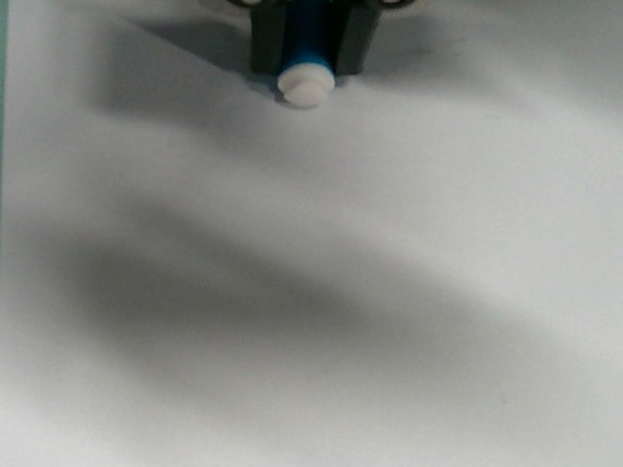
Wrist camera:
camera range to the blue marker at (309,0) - 15.7 centimeters
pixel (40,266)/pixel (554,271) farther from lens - pixel (554,271)
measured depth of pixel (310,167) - 16.0 centimeters
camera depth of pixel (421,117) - 17.1 centimeters
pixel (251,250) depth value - 15.1 centimeters
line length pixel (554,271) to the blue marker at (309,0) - 9.9 centimeters
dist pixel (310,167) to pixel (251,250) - 2.9 centimeters
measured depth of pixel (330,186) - 16.0 centimeters
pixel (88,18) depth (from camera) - 16.1 centimeters
